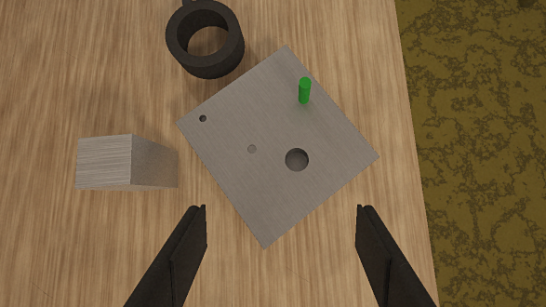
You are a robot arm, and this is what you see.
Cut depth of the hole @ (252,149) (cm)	0.5 cm
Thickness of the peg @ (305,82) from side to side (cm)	1.5 cm
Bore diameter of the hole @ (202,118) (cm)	1.0 cm
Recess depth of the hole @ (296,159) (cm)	4.4 cm
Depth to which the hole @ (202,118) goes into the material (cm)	1.0 cm
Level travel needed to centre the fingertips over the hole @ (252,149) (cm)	8.8 cm
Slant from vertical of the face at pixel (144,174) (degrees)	0 deg
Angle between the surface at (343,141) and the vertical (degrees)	90 deg
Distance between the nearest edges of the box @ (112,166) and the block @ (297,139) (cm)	2.9 cm
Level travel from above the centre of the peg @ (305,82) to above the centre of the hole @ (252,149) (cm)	9.7 cm
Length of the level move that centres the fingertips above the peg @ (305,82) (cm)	14.2 cm
